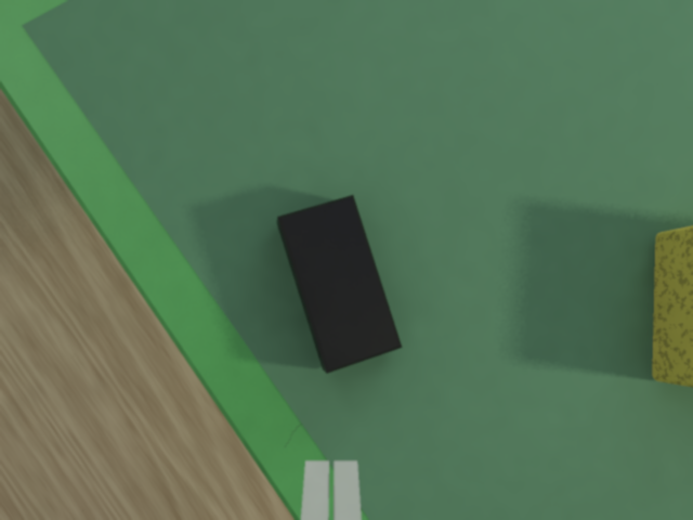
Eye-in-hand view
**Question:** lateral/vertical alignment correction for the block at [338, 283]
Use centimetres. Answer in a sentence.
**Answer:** Move 0.2 centimetres right and 1.2 centimetres up.

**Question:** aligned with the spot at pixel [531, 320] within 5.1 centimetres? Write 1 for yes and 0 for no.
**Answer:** 0

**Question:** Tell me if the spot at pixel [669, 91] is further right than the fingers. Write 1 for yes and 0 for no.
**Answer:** 1

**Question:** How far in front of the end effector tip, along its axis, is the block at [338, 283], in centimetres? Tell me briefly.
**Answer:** Something like 10.9 centimetres.

